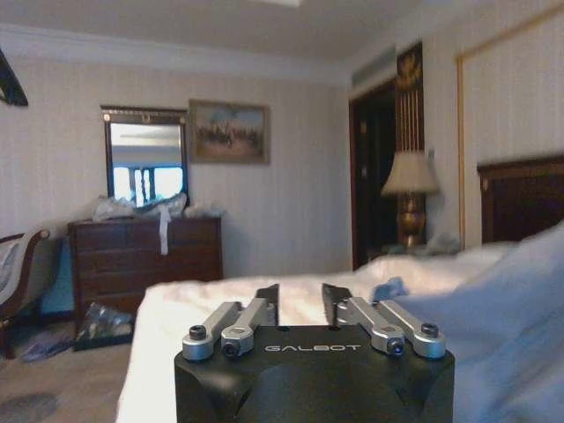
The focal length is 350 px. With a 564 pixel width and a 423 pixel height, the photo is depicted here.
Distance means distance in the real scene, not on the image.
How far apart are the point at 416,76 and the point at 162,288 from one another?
2598 millimetres

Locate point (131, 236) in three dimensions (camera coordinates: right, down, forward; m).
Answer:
(-1.206, 0.163, 2.763)

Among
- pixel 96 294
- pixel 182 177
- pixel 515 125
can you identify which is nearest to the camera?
pixel 515 125

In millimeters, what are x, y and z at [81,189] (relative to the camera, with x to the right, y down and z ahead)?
(-1782, -241, 3053)

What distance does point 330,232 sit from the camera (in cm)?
389.0

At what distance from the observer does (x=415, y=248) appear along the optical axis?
247.8 centimetres

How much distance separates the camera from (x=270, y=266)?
143.97 inches

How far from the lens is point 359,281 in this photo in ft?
5.236

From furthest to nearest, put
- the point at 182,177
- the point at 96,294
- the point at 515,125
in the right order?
the point at 182,177 > the point at 96,294 > the point at 515,125

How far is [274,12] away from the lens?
2.792m

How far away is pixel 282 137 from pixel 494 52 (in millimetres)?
2018

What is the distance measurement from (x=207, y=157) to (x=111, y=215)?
1072mm

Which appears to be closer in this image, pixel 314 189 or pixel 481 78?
pixel 481 78

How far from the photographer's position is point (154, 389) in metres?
0.680

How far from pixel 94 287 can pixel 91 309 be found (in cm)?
16.9

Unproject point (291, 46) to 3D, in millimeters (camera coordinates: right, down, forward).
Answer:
(82, -1670, 3394)

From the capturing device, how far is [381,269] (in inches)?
70.82

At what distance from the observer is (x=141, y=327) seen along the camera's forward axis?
42.40 inches

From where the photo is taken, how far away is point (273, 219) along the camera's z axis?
3661 millimetres

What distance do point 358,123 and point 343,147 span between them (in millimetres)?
305

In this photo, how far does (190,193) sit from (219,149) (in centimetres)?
52.5

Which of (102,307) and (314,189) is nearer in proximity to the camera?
(102,307)

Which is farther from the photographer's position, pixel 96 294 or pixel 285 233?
pixel 285 233
